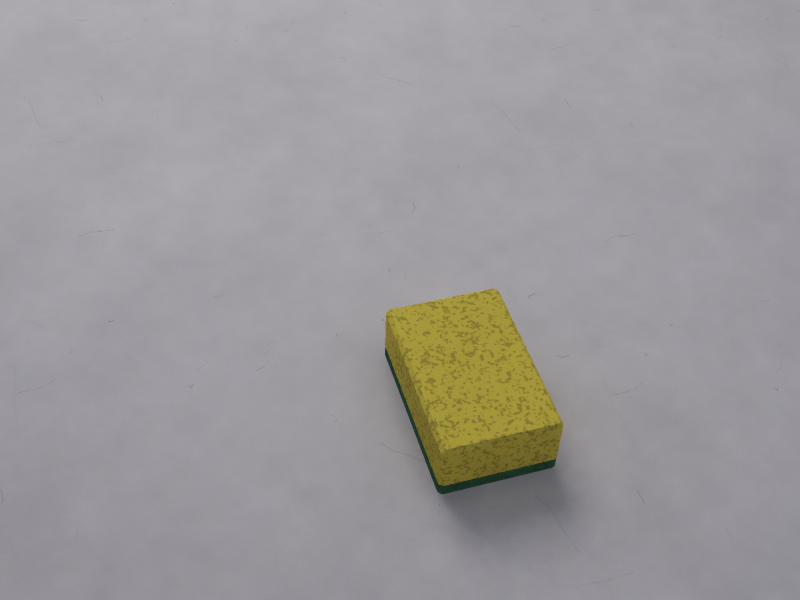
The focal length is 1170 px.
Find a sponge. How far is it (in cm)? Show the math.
Pixel: (471, 390)
Edges: (439, 299), (507, 477)
Apparent size = sqrt((507 - 439)^2 + (477 - 299)^2) = 191 px
Actual size: about 9.7 cm
Distance from the camera = focal length * actual size / apparent size = 1170 * 9.7 / 191 = 59.4 cm
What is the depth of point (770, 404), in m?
0.60
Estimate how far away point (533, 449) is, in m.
0.56
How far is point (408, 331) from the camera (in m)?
0.58
